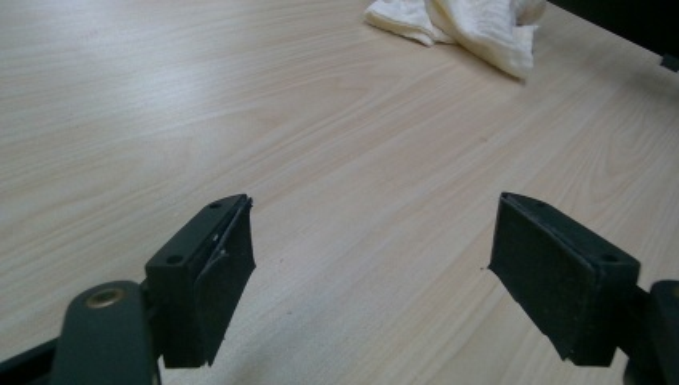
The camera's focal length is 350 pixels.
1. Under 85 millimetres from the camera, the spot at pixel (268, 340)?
Nope.
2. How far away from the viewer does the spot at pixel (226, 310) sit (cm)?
About 8.1 centimetres.
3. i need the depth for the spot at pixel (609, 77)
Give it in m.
About 0.373 metres.
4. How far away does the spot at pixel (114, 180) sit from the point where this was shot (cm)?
About 17.2 centimetres.
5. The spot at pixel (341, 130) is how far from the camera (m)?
About 0.229 metres.
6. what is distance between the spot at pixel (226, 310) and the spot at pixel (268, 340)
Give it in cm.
About 6.8 centimetres.
